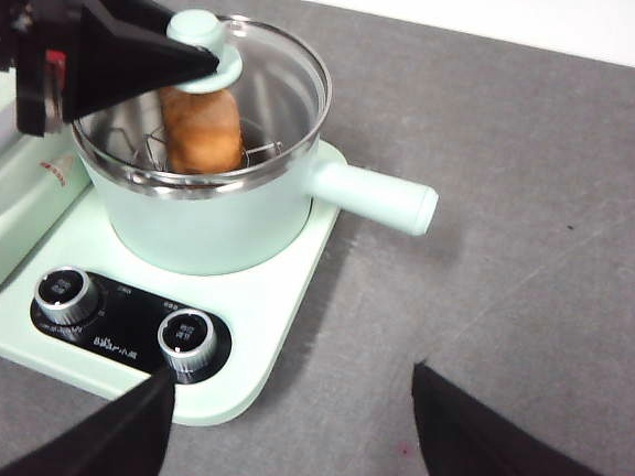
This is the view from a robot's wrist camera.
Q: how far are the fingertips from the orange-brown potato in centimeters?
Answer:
22.1 centimeters
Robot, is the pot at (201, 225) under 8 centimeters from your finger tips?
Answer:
No
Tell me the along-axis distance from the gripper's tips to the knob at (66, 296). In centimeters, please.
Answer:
17.5 centimeters
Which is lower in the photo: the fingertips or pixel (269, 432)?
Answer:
Pixel (269, 432)
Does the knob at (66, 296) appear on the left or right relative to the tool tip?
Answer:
Left
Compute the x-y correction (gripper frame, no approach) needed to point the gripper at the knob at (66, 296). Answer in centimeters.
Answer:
Left by 13.9 centimeters, then down by 5.9 centimeters
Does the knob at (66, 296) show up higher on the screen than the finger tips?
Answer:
Yes
